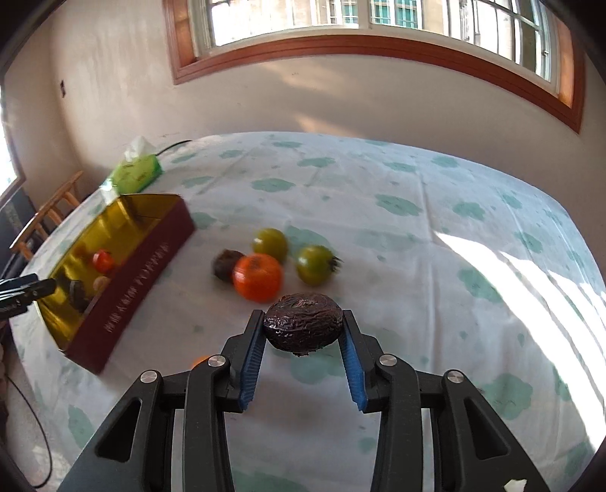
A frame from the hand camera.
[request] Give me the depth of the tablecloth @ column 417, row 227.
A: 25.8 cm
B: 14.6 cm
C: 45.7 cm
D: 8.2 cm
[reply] A: 25.8 cm
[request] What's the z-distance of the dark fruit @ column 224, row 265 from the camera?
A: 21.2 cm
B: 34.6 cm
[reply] A: 21.2 cm
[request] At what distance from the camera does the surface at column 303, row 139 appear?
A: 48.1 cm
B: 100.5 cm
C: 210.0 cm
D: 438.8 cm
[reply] A: 48.1 cm
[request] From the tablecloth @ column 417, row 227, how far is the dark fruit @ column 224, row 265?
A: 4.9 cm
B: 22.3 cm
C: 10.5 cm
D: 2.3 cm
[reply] B: 22.3 cm
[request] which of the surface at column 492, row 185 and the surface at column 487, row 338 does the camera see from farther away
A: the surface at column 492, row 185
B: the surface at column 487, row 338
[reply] A: the surface at column 492, row 185
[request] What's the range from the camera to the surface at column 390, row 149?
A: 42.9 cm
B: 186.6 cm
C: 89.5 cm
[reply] A: 42.9 cm
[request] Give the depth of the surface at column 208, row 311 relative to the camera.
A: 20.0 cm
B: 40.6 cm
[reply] A: 20.0 cm
